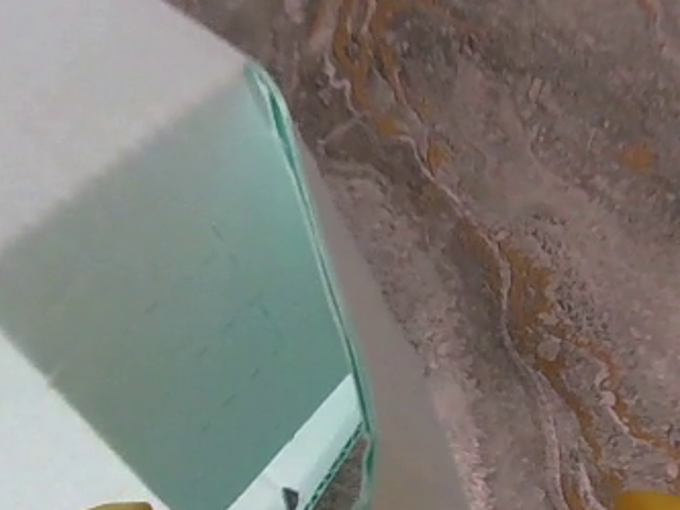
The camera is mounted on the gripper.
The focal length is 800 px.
Q1. Relative to the camera, is the spot at pixel (678, 21) farther off than the spot at pixel (297, 86)? (Y/N)
A1. N

Q2. In this photo, does the spot at pixel (266, 45) lie less than 5 inches from the point the shot was taken from? (Y/N)
A2. N

Q3. From this vantage point, how far off is the spot at pixel (511, 351) in inches? Leave out the unit.
A3. 7.4

Q4. Compared with the spot at pixel (84, 464), is the spot at pixel (197, 151) farther from the camera? (Y/N)
A4. N

